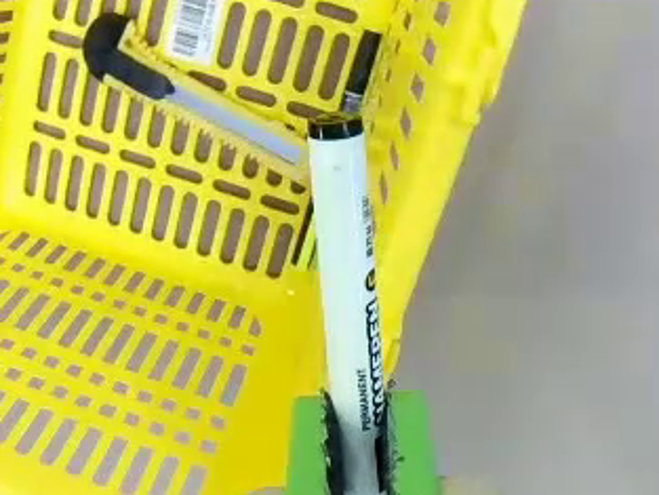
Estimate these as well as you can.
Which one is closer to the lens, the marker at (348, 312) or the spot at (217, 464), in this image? The marker at (348, 312) is the nearer one.
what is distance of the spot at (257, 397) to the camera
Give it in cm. Looks like 35.8 cm.
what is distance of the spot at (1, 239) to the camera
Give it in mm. The spot at (1, 239) sits about 407 mm away.
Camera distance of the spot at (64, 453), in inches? Close to 12.0 in.
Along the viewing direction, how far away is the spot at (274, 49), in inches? Close to 14.8 in.
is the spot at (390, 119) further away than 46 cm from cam No
